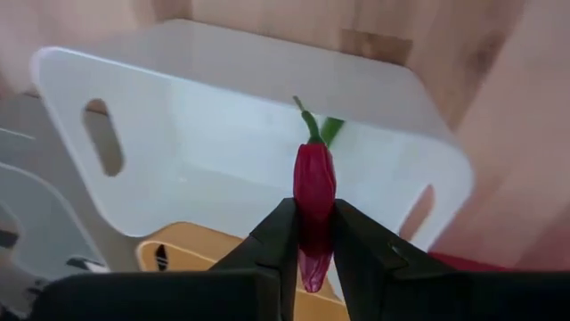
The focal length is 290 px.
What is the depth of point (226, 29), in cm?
17.3
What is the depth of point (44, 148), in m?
0.203
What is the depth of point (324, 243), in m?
0.097
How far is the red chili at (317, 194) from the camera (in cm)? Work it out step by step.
Real size: about 1.4 cm
Endpoints: (293, 194), (335, 194)
Size in the image = 335 - 293 = 42 px
Distance = focal length * real size / size in the image = 290 * 1.4 / 42 = 9.7 cm
